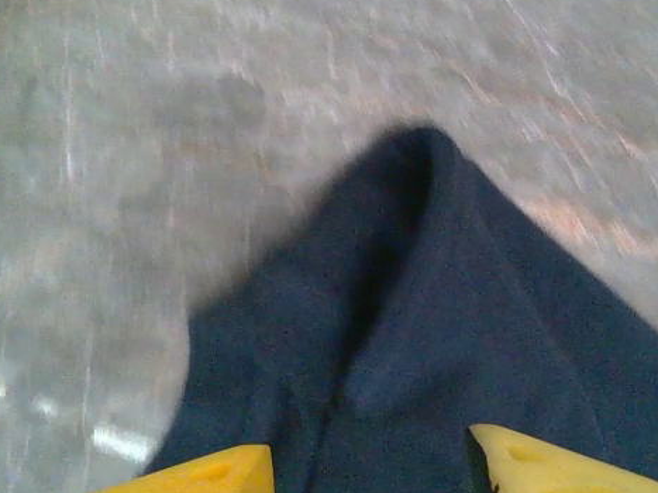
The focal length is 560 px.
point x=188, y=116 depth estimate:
0.153 metres.
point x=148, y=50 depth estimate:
0.147 metres.
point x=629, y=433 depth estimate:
0.206 metres.
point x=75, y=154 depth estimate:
0.149 metres.
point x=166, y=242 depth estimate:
0.159 metres.
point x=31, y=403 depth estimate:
0.161 metres.
